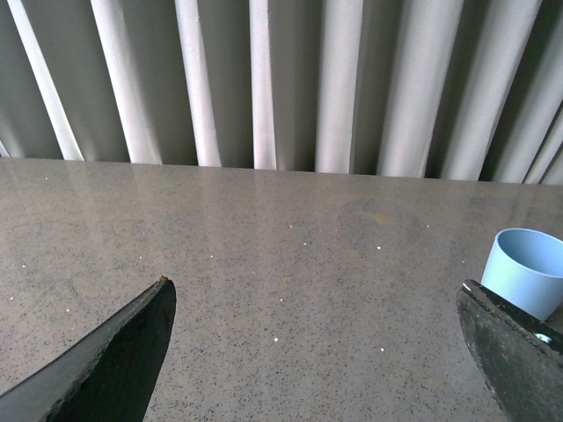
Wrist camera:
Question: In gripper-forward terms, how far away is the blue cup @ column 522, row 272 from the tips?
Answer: 0.180 m.

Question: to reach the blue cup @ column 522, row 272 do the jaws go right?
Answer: Yes.

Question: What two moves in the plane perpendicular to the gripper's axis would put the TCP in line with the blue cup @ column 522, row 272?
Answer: Right 0.220 m / down 0.142 m.

